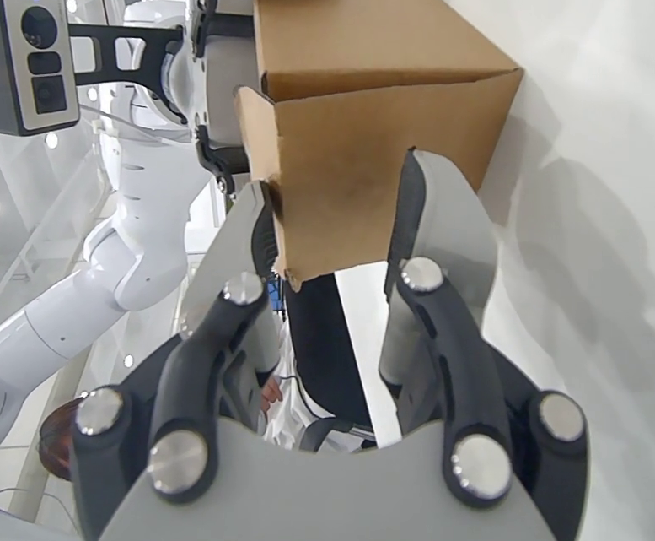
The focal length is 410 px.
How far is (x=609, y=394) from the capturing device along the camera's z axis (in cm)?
9.6

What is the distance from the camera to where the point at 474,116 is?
11.3 centimetres

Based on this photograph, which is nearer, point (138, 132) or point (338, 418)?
point (138, 132)

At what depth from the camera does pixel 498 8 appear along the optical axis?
0.109 metres

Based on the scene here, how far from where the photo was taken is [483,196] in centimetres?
14.1

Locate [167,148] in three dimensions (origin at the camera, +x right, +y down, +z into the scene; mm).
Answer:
(-151, -113, 366)

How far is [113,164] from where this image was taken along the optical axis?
38.1cm

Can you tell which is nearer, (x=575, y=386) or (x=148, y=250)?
(x=575, y=386)

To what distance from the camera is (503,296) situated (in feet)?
0.456

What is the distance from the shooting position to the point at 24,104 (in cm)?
16.9

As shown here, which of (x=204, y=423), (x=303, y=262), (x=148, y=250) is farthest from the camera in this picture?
(x=148, y=250)

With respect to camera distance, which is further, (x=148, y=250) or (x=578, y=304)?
(x=148, y=250)

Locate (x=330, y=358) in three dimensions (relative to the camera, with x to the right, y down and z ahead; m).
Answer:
(0.003, 0.167, 0.844)

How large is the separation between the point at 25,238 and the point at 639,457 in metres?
6.035

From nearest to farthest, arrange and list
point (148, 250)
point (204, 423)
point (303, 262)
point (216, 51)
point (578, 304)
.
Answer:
1. point (204, 423)
2. point (578, 304)
3. point (303, 262)
4. point (216, 51)
5. point (148, 250)

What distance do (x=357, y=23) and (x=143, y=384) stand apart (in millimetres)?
120

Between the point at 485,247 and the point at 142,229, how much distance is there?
17.37 inches

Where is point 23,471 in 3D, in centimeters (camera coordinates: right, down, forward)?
(-263.1, 173.2, 381.0)

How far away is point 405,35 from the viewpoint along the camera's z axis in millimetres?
118

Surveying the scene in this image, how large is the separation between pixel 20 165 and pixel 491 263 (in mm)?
6005

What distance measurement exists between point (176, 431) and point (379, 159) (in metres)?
0.084

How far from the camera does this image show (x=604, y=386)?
3.83 inches

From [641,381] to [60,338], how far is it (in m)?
0.583
